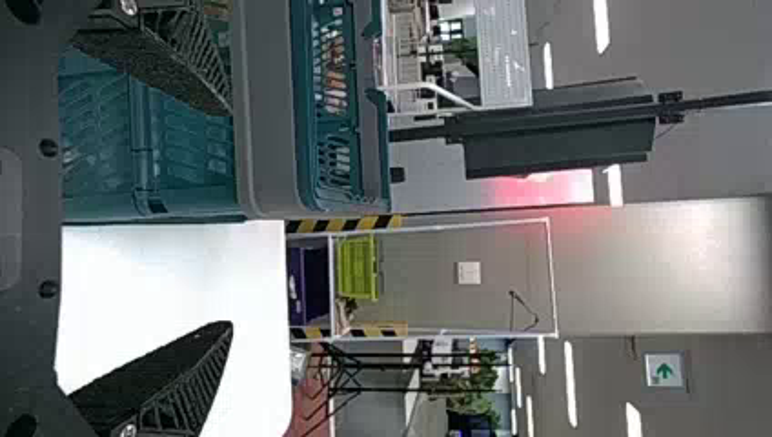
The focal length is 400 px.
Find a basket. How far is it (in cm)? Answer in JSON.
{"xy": [357, 283], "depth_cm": 204.3}
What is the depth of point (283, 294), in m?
0.784
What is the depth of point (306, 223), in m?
2.466
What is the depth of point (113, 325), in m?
0.415
